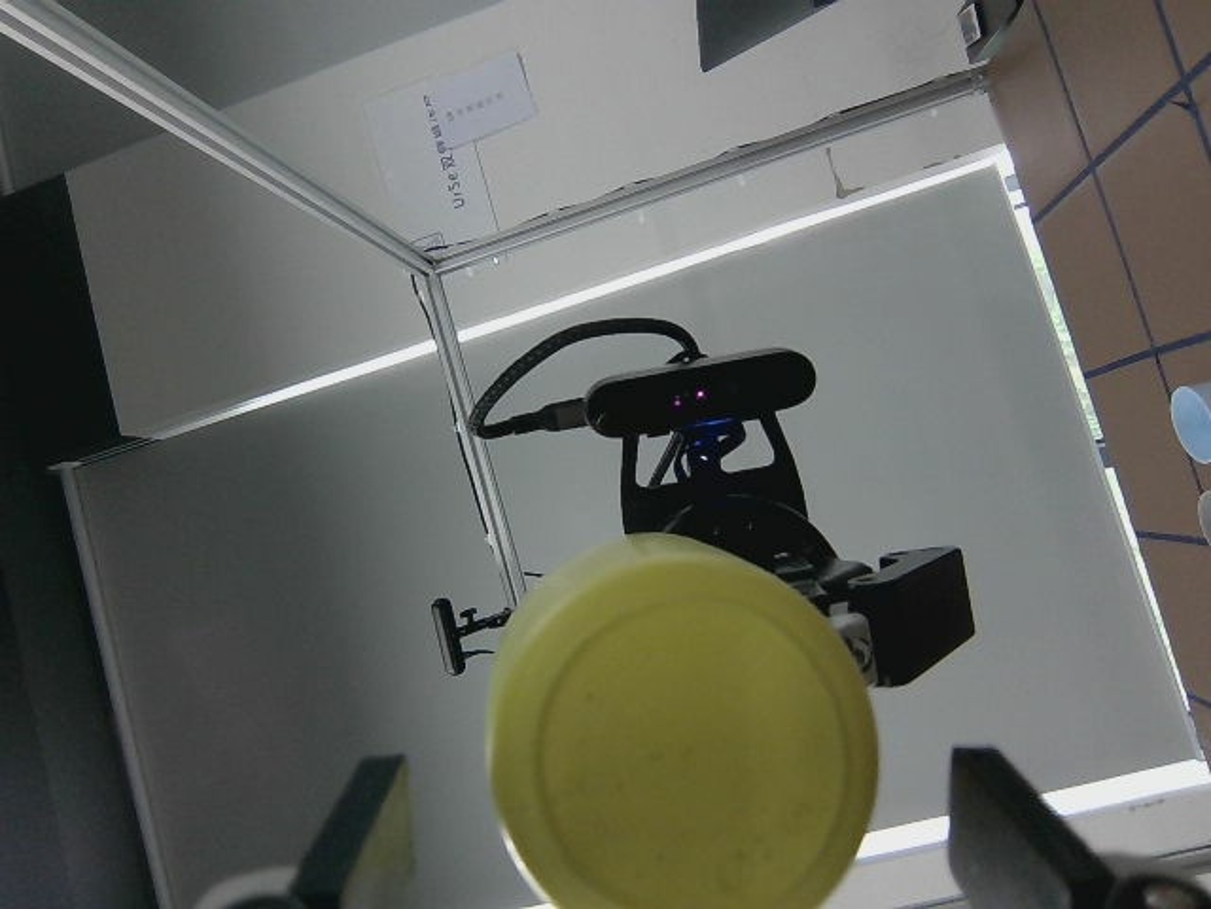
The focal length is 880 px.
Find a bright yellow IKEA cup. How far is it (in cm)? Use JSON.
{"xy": [684, 752], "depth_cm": 15.5}
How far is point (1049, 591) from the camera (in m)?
2.263
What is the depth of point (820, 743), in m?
0.154
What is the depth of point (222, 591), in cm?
281.6
